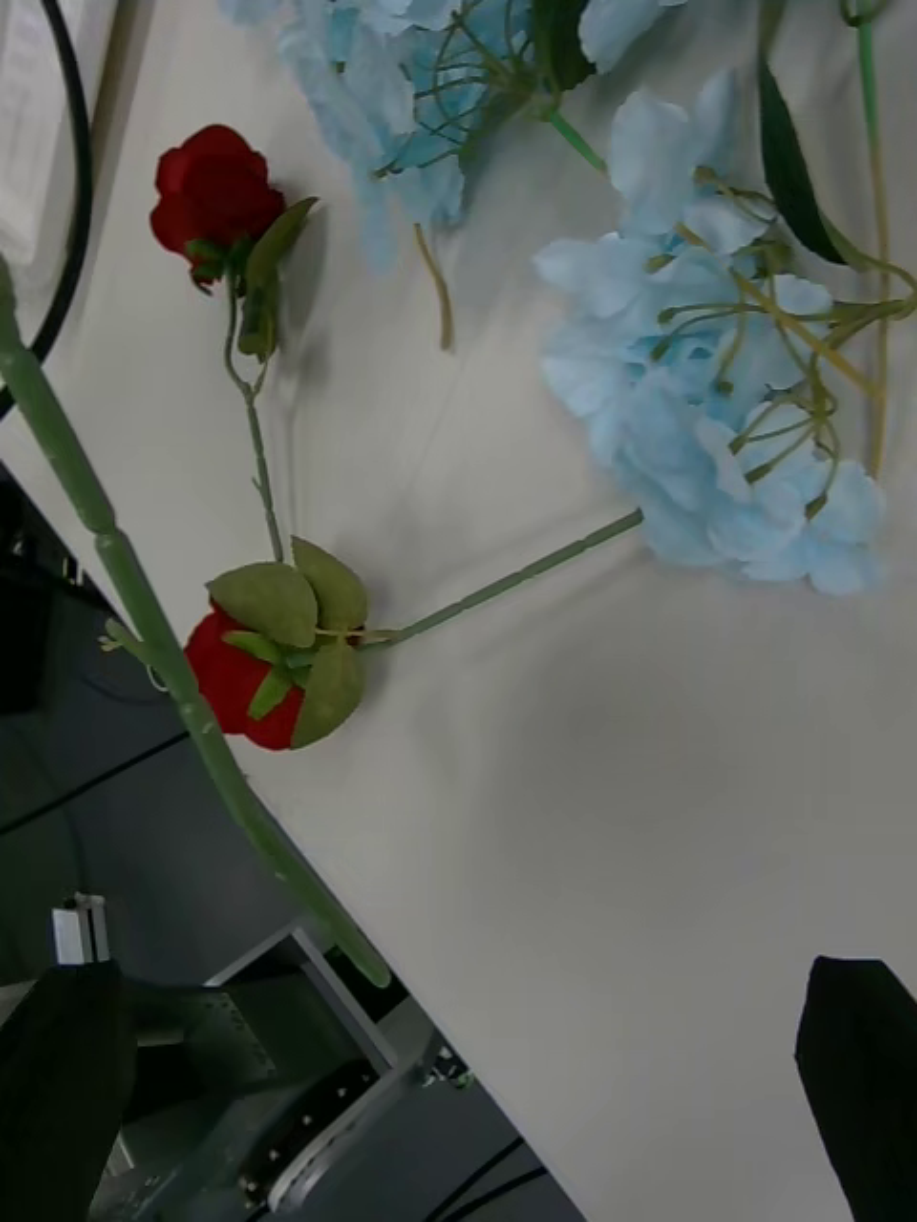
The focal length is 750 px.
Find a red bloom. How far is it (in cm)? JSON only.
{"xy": [214, 184], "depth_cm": 41.3}
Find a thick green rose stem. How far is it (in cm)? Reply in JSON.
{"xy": [239, 384], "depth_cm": 46.2}
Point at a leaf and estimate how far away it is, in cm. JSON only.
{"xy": [276, 600], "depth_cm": 38.8}
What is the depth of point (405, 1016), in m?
0.67
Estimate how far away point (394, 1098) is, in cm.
64.5
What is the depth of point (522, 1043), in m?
0.36
